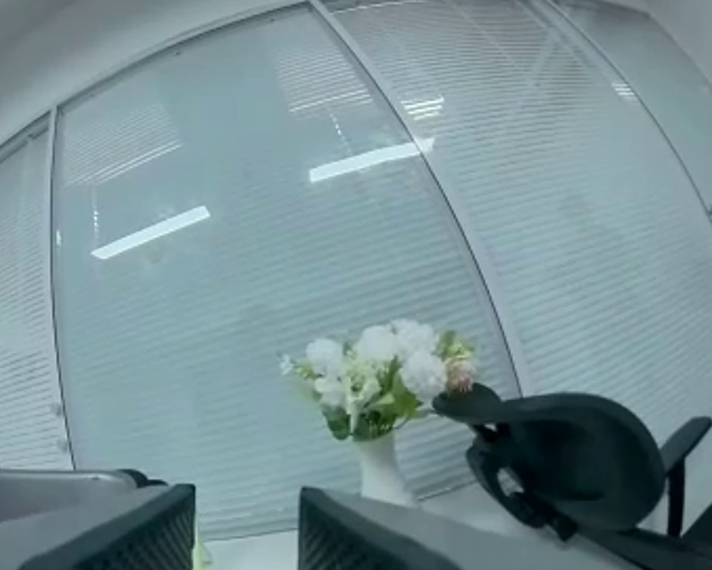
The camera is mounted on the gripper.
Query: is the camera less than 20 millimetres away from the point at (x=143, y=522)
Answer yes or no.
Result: no
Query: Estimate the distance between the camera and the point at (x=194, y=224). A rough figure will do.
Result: I'd estimate 697 millimetres.
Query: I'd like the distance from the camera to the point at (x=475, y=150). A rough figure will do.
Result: Somewhere near 805 millimetres.
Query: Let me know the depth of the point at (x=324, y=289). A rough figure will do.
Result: Its depth is about 679 millimetres.
